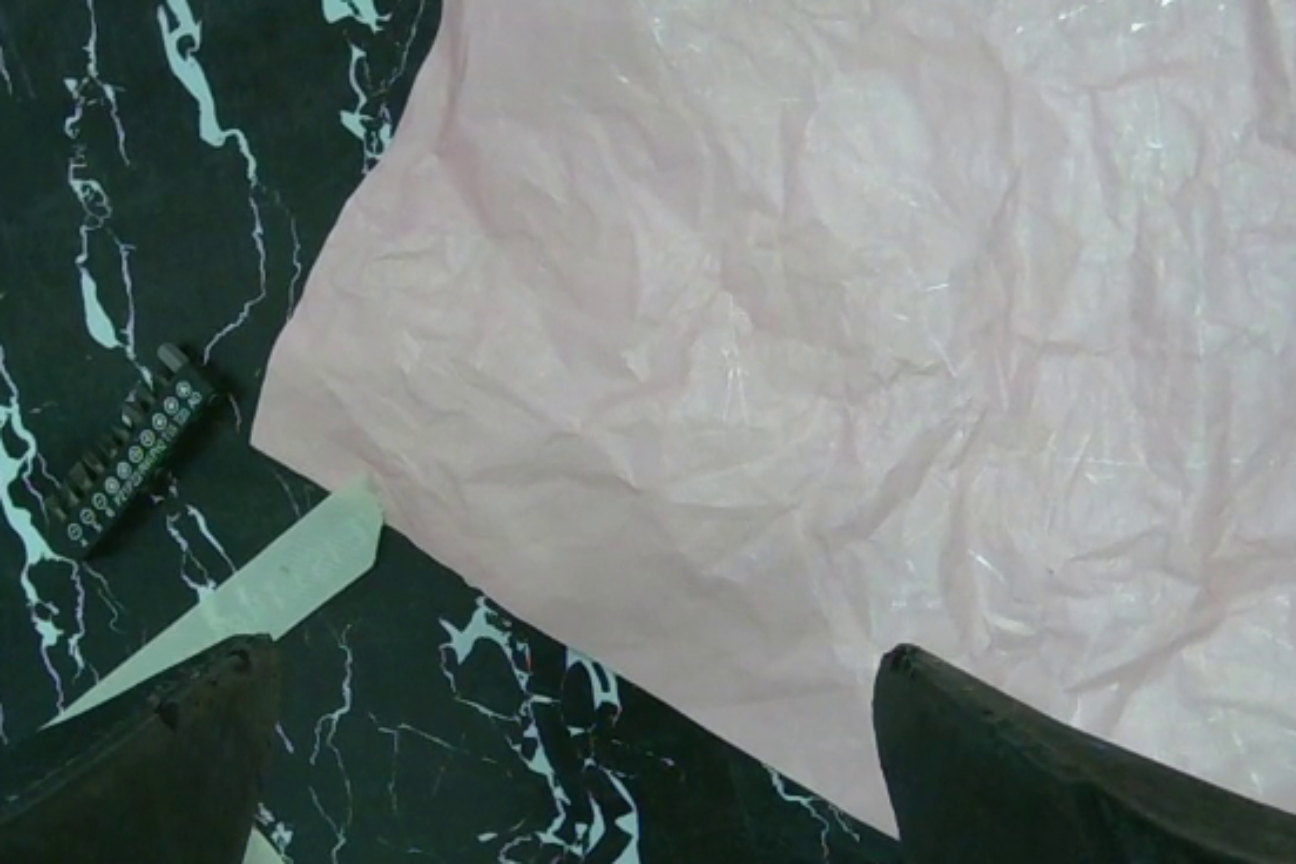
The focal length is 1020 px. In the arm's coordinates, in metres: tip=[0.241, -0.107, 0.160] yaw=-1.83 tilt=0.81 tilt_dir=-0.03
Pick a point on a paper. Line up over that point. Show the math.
Paper: at (989, 315)
Spot straight below the gripper: (695, 557)
Offset right in the image ≈ 0.076 m
Offset up in the image ≈ 0.065 m
Image right, in the arm's axes = (cos(yaw), sin(yaw)) = (cos(-1.83), sin(-1.83)) = (-0.256, -0.967)
Image up, in the arm's axes = (-sin(yaw), cos(yaw)) = (0.967, -0.256)
Move = offset right × image right + offset up × image up = 0.076 × (-0.256, -0.967) + 0.065 × (0.967, -0.256) = (0.043, -0.090) m
Target = tip + move = (0.241, -0.107) + (0.043, -0.090) = (0.284, -0.197) m
Distance to move = √(0.043² + (-0.090)²) = 0.100 m
Lined up to begin with (within 0.02 m)? 0.100 ≥ 0.02, so no
